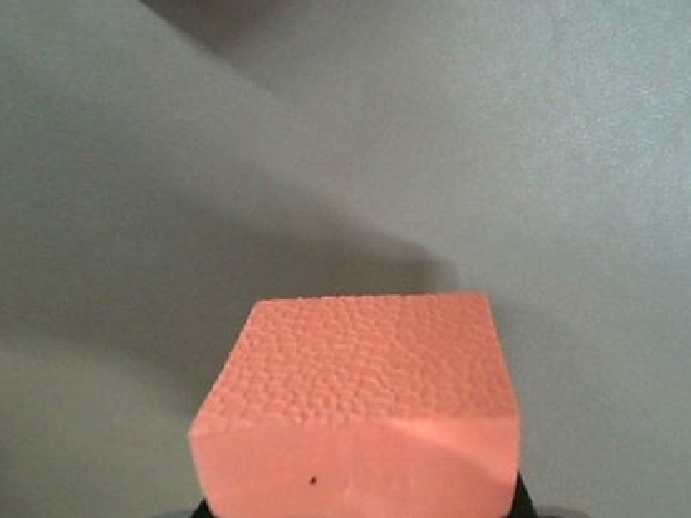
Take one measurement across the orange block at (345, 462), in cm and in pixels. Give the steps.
True span ≈ 5.8 cm
Edges: (195, 462), (517, 462)
Span in pixels = 517 - 195 = 322 px
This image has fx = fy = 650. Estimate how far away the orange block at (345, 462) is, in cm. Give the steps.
Distance = focal length * true span / span in pixels = 650 * 5.8 / 322 = 11.7 cm
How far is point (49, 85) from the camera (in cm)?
17.7
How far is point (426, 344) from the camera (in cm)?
13.9
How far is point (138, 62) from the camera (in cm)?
17.5
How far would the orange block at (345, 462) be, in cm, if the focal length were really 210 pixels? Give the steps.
Distance = focal length * true span / span in pixels = 210 * 5.8 / 322 = 3.8 cm
